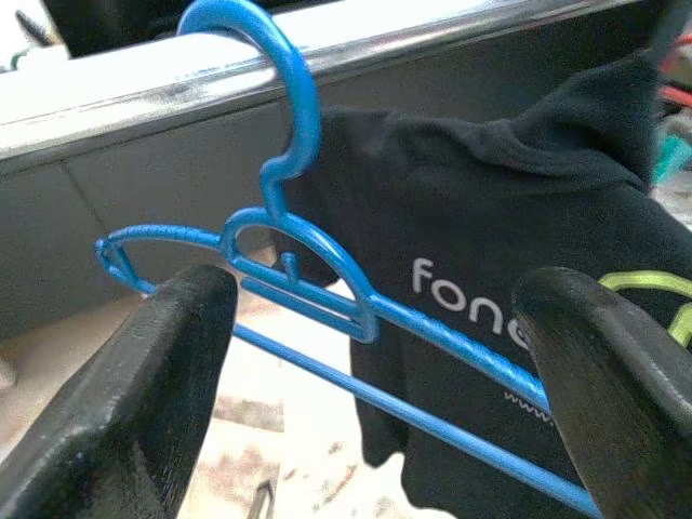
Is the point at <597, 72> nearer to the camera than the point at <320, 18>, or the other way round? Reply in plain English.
In the depth comparison of the point at <320, 18> and the point at <597, 72>, the closer one is the point at <320, 18>.

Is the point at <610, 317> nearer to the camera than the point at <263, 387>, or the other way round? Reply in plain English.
In the depth comparison of the point at <263, 387> and the point at <610, 317>, the closer one is the point at <610, 317>.

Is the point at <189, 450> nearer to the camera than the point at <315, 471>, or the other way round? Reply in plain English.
In the depth comparison of the point at <315, 471> and the point at <189, 450>, the closer one is the point at <189, 450>.

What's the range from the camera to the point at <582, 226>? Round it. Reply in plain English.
Seen from the camera, the point at <582, 226> lies at a depth of 0.22 meters.

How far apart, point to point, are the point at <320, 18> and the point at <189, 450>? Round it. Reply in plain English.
The distance from the point at <320, 18> to the point at <189, 450> is 0.13 meters.

